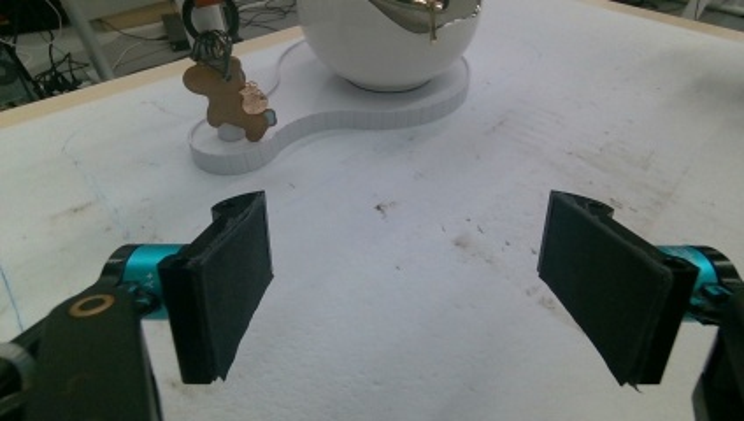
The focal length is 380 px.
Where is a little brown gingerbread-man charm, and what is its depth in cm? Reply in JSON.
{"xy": [239, 109], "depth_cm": 23.0}
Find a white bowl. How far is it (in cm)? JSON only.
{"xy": [388, 58], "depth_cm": 25.7}
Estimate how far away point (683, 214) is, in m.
0.230
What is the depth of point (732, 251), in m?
0.209
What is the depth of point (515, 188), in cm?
24.5
